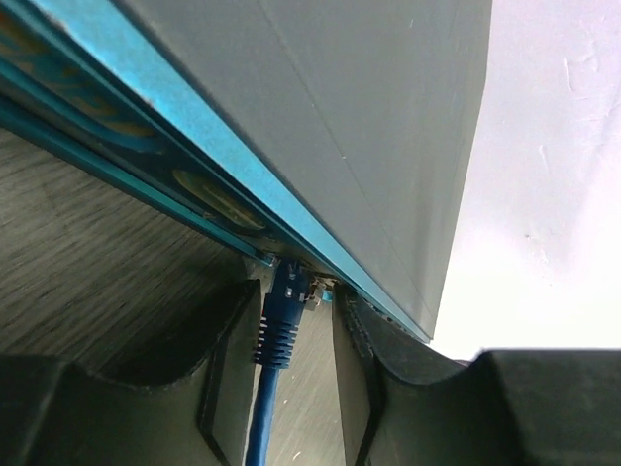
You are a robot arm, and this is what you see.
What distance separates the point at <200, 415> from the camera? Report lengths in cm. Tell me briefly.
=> Seen from the camera, the point at <200, 415> lies at a depth of 6.7 cm.
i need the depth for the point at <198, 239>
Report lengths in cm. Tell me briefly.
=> The point at <198, 239> appears at a camera distance of 12.1 cm.
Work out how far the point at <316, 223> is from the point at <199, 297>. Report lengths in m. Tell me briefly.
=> The distance from the point at <316, 223> to the point at <199, 297> is 0.058 m.
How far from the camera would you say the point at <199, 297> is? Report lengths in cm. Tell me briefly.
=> Along the camera's viewing axis, the point at <199, 297> is 12.6 cm out.
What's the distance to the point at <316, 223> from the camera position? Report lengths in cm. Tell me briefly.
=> The point at <316, 223> is at a depth of 8.3 cm.
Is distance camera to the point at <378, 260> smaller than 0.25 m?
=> yes
